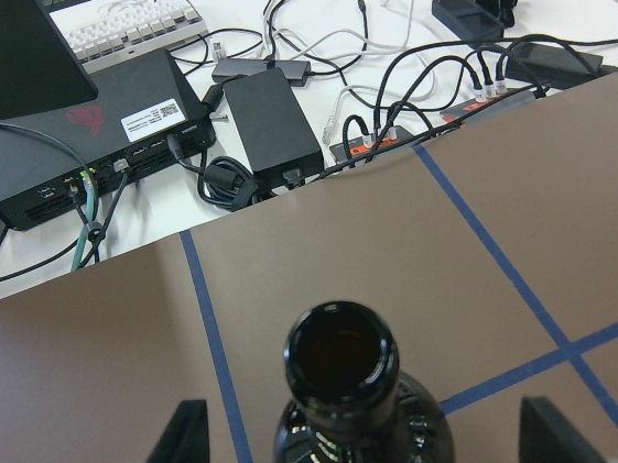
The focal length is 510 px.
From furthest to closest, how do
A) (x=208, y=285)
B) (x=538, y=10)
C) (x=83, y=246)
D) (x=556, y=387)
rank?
1. (x=538, y=10)
2. (x=83, y=246)
3. (x=208, y=285)
4. (x=556, y=387)

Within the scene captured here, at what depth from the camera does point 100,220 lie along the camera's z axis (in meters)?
0.592

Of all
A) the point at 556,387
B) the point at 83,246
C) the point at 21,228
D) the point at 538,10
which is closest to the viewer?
the point at 556,387

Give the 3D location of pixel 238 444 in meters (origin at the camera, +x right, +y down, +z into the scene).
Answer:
(-0.049, 0.150, 0.360)

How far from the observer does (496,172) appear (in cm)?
47.4

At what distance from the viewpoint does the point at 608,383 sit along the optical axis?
0.347m

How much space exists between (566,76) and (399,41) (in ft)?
0.794

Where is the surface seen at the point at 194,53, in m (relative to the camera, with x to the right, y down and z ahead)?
(-0.179, -0.279, 0.796)

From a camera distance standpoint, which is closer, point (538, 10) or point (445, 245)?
point (445, 245)

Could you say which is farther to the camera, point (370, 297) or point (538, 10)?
point (538, 10)

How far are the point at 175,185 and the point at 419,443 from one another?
0.500 meters

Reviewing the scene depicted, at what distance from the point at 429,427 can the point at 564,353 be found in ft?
0.727

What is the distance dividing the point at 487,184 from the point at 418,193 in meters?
0.064

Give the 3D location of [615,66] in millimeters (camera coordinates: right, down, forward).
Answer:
(400, -216, 650)

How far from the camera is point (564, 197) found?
446 mm

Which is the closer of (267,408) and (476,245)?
(267,408)

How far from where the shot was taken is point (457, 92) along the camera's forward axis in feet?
2.093

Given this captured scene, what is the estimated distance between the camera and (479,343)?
0.378 metres

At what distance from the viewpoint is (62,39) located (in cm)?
48.2

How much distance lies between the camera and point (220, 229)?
481mm

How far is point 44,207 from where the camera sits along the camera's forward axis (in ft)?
1.940

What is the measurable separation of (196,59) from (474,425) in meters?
0.655

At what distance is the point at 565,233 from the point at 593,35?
425mm
